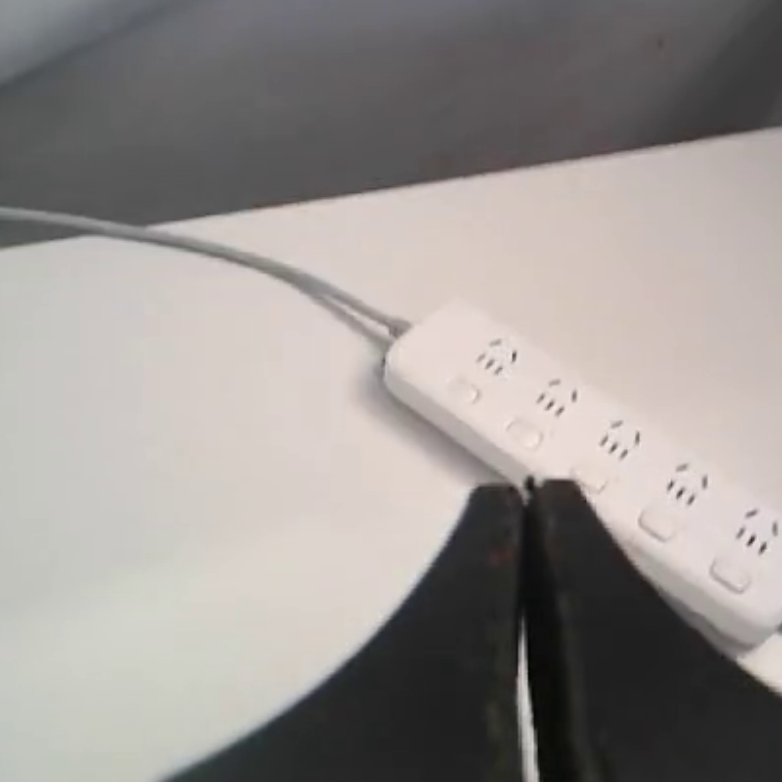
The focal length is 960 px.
measured fingertip distance to the power strip: 39.0 cm.
